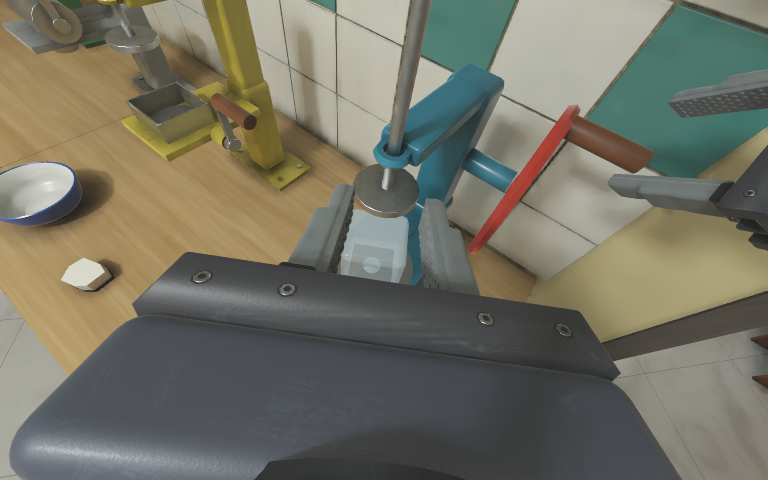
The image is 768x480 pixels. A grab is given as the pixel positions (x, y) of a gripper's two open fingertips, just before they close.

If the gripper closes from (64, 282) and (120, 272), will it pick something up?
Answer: Yes

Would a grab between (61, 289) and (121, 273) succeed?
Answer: Yes

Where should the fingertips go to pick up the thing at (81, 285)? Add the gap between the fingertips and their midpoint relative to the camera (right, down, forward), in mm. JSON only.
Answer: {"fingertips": [[72, 293], [109, 262]], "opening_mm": 69, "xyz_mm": [-518, 67, 508]}

